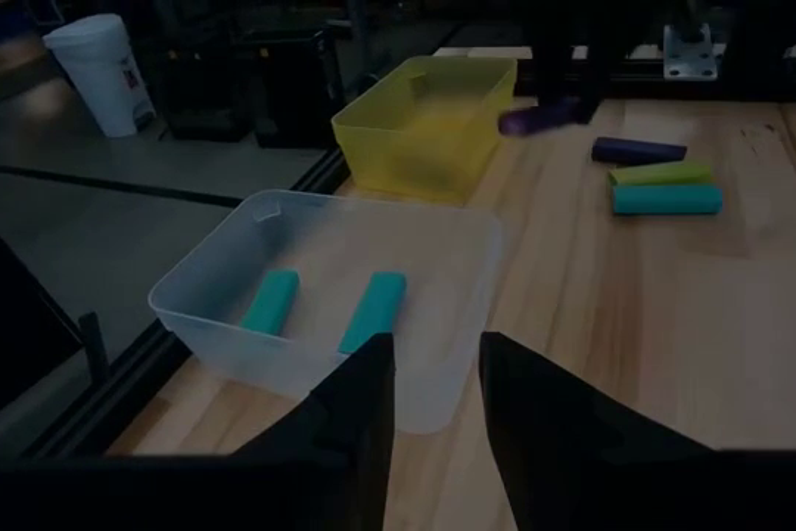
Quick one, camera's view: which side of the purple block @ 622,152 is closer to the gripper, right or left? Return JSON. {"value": "left"}
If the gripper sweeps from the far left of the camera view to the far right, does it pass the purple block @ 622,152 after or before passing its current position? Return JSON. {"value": "after"}
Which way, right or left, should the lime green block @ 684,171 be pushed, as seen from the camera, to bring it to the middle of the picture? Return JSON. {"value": "left"}
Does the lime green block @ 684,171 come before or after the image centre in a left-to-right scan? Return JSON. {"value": "after"}
